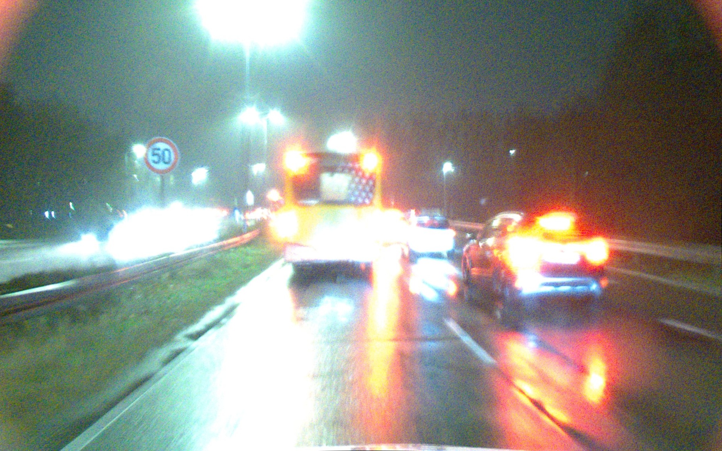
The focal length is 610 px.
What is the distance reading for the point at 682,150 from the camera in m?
26.1

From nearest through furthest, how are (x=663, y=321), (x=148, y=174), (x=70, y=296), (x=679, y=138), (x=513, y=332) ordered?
(x=70, y=296)
(x=513, y=332)
(x=663, y=321)
(x=148, y=174)
(x=679, y=138)

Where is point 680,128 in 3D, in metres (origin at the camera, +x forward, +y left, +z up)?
(23.85, -12.31, 3.49)

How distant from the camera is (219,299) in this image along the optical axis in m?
11.1

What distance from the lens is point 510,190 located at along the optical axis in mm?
43762

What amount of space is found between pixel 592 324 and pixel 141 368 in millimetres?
5588

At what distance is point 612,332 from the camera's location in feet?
27.5

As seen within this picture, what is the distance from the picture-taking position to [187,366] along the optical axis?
6379 mm

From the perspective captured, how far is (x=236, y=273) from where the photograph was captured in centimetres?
1606

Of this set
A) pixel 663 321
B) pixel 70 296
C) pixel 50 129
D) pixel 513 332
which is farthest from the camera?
pixel 50 129

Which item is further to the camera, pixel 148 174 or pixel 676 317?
pixel 148 174

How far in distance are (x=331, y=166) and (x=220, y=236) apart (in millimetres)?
8367

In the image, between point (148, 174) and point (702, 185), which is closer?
point (148, 174)

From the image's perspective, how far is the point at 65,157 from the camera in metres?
38.6

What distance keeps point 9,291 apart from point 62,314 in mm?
653

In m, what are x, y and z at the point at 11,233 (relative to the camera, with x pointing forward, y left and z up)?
(39.00, 22.85, -0.69)

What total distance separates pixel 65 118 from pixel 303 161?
98.7 feet

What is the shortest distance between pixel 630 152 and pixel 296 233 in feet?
59.7

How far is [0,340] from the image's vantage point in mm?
6017

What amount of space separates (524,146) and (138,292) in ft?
173

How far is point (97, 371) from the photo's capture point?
597 centimetres

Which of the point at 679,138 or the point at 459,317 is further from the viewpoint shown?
the point at 679,138

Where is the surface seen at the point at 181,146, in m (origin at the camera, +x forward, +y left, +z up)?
(12.49, 3.81, 1.48)
